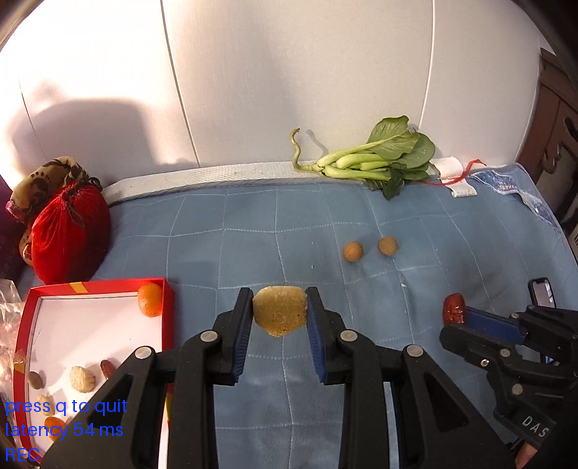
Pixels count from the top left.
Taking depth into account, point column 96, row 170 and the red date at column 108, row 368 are 388 mm apart.
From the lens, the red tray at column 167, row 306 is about 188 mm away.
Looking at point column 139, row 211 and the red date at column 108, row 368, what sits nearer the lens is the red date at column 108, row 368.
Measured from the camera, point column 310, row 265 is 232 mm away.
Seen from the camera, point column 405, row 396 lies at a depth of 49 mm.
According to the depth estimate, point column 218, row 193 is 308 mm from the camera.
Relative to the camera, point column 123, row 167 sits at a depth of 340 mm.
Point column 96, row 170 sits 331 mm from the camera.
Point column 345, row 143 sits 335 mm from the camera.
